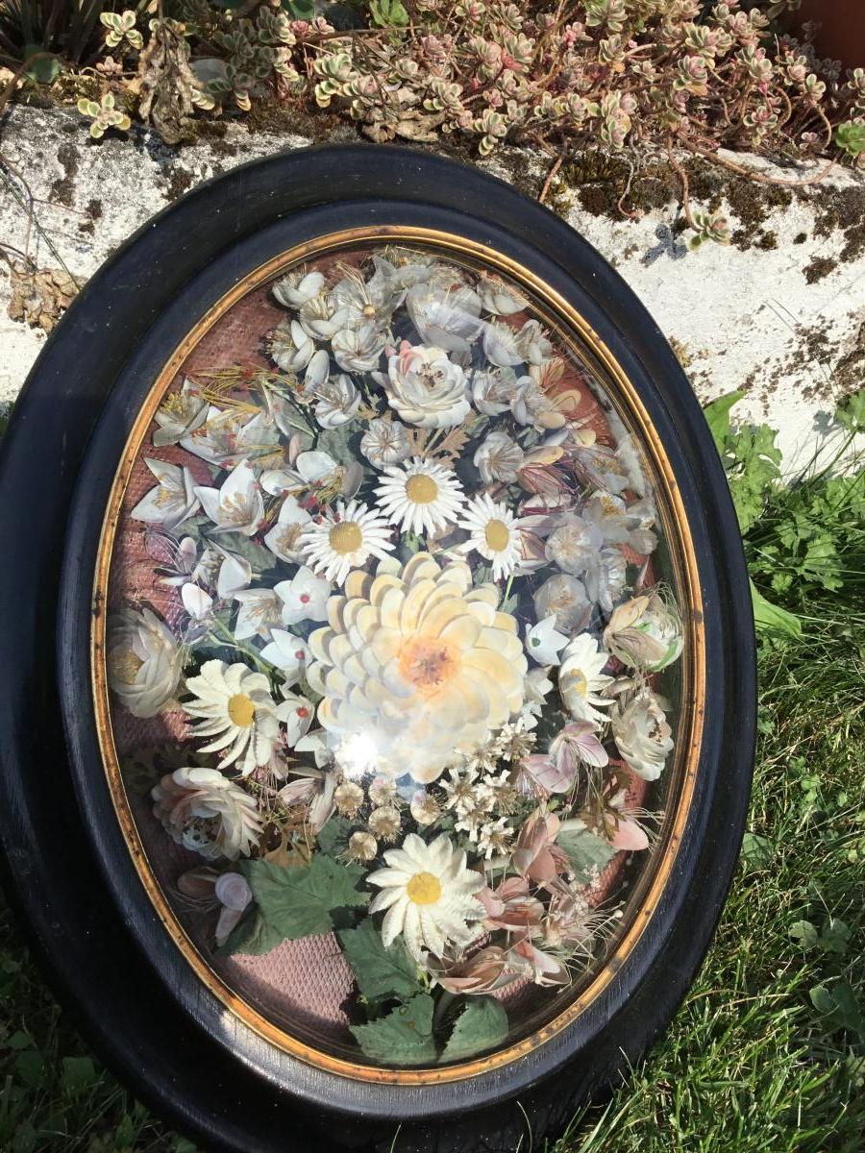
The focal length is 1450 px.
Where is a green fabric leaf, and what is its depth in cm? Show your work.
Position in the image: (304, 895)
Edges: (254, 895), (368, 894)
Size in pixels = √((368 − 254)² + (895 − 894)²) = 114 px
True size ≈ 5.2 cm
Distance from the camera = focal length × true size ÷ size in pixels = 1450 × 5.2 ÷ 114 = 66.1 cm
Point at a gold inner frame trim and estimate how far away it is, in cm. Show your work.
Position in the image: (691, 651)
Edges: (426, 1084), (432, 231)
Size in pixels = √((432 − 426)² + (1084 − 231)²) = 853 px
True size ≈ 42.7 cm
Distance from the camera = focal length × true size ÷ size in pixels = 1450 × 42.7 ÷ 853 = 72.6 cm
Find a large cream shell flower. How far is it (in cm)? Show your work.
Position in the image: (415, 665)
Edges: (364, 765), (468, 569)
Size in pixels = √((468 − 364)² + (765 − 569)²) = 222 px
True size ≈ 10.5 cm
Distance from the camera = focal length × true size ÷ size in pixels = 1450 × 10.5 ÷ 222 = 68.6 cm
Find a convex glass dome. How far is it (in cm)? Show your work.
Position in the image: (391, 656)
Edges: (380, 241), (408, 1066)
Size in pixels = √((408 − 380)² + (1066 − 241)²) = 825 px
True size ≈ 39.5 cm
Distance from the camera = focal length × true size ÷ size in pixels = 1450 × 39.5 ÷ 825 = 69.4 cm
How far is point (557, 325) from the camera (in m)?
0.774
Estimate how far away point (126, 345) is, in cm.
66.5
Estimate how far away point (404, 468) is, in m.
0.712
